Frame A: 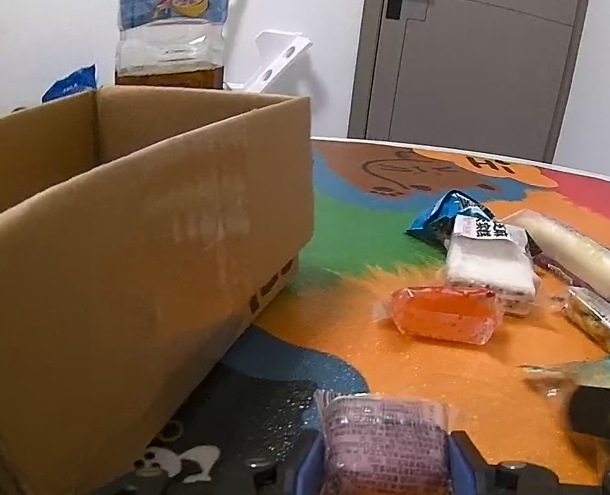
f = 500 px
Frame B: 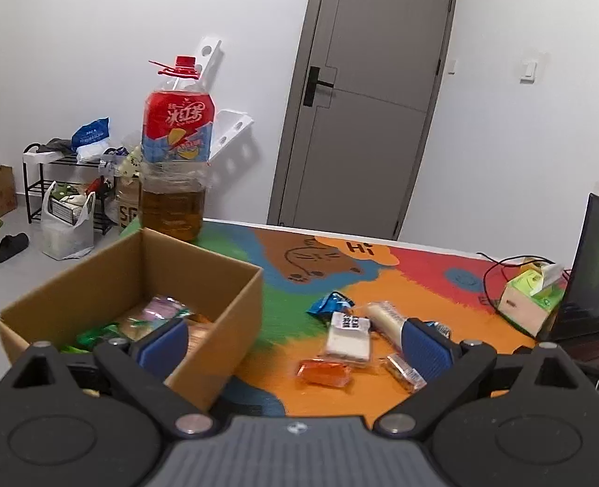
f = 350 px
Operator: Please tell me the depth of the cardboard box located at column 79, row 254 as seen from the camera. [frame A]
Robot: approximately 11.6cm
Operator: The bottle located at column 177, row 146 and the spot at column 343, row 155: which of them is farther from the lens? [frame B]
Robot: the spot at column 343, row 155
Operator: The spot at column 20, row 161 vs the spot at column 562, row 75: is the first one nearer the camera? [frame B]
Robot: no
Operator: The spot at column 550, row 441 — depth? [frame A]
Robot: approximately 17.1cm
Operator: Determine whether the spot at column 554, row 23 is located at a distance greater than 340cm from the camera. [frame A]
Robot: no
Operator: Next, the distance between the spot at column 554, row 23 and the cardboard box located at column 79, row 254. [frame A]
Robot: approximately 207.7cm
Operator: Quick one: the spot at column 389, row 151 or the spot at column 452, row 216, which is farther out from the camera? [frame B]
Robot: the spot at column 389, row 151
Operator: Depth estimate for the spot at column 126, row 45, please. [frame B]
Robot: approximately 158.5cm
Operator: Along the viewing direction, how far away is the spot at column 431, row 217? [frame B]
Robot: approximately 185.9cm
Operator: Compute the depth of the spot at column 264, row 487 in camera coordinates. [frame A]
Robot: approximately 10.0cm
